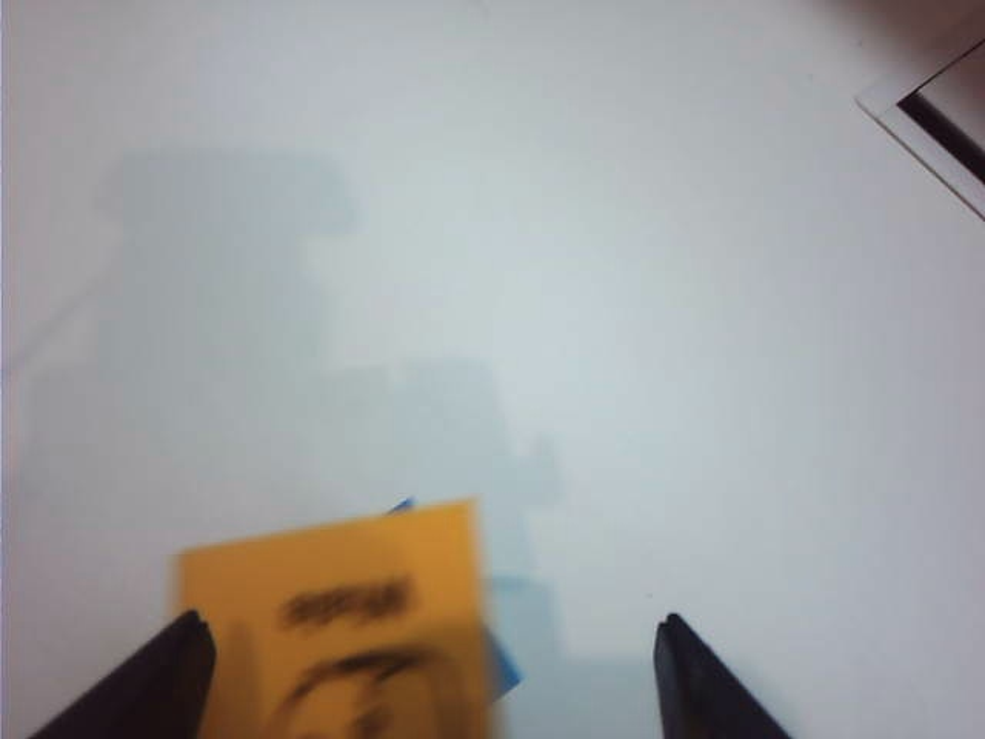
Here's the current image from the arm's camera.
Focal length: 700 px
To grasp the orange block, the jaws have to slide left.
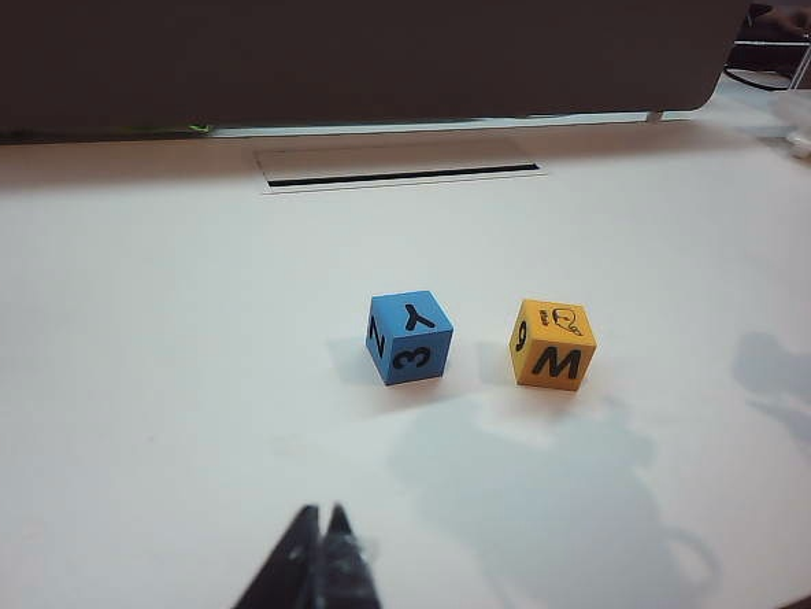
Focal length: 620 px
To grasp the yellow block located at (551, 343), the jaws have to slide right.
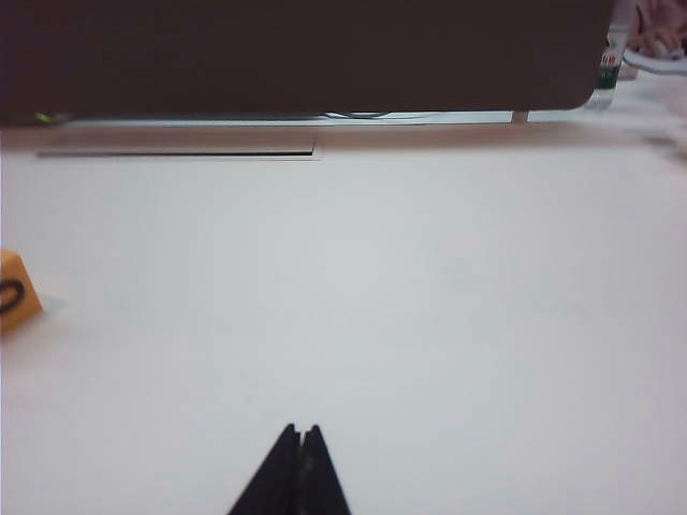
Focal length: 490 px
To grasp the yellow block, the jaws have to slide left.
